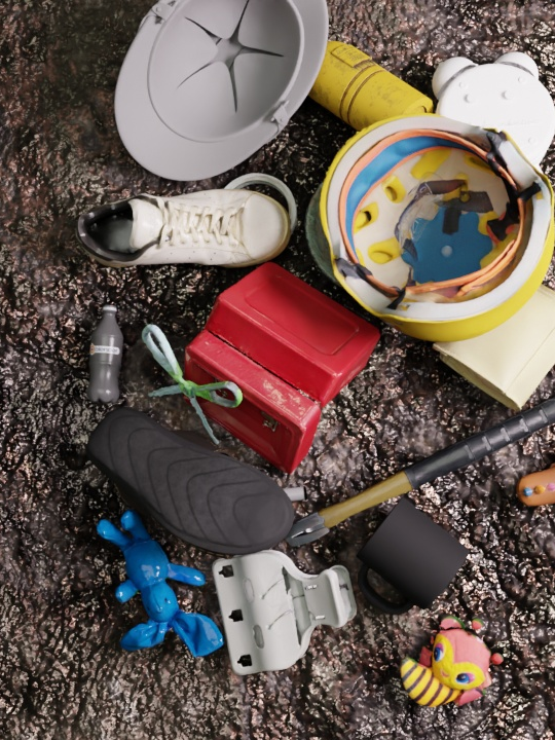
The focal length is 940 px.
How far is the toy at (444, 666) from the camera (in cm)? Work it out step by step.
Edges: (481, 622), (410, 698)
True span parallel to the image plane: about 10.6 cm
Apparent span = sqrt((481 - 410)^2 + (698 - 622)^2) = 104 px
Depth = focal length * true span / apparent span = 940 * 10.6 / 104 = 95.8 cm
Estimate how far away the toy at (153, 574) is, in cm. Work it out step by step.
Edges: (127, 510), (155, 646)
True span parallel to the image plane: about 14.8 cm
Apparent span = sqrt((155 - 127)^2 + (646 - 510)^2) = 139 px
Depth = focal length * true span / apparent span = 940 * 14.8 / 139 = 100.1 cm
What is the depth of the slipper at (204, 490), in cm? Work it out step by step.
Edges: (89, 439), (287, 535)
True span parallel to the image plane: about 23.3 cm
Apparent span = sqrt((287 - 89)^2 + (535 - 439)^2) = 220 px
Depth = focal length * true span / apparent span = 940 * 23.3 / 220 = 99.6 cm
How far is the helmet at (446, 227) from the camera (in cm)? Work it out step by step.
Edges: (308, 227), (554, 227)
True span parallel to the image plane: about 24.5 cm
Apparent span = 554 - 308 = 246 px
Depth = focal length * true span / apparent span = 940 * 24.5 / 246 = 93.6 cm
